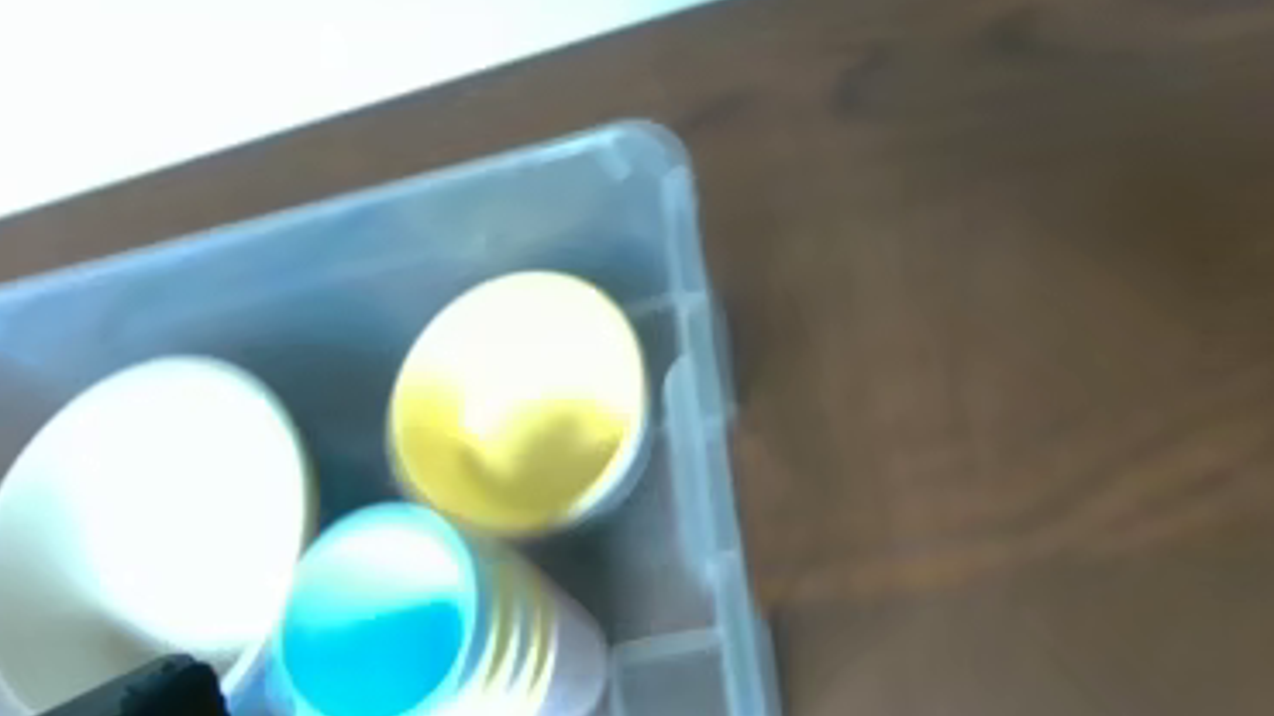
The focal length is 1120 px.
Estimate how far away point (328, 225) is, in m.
0.473
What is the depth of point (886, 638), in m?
0.492
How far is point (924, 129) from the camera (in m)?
0.581
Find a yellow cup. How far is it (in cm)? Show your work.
Pixel: (521, 387)
Edge pixels: (390, 404), (645, 404)
Apparent size = 645 - 390 = 255 px
Real size ≈ 11.7 cm
Depth = focal length * real size / apparent size = 1120 * 11.7 / 255 = 51.4 cm
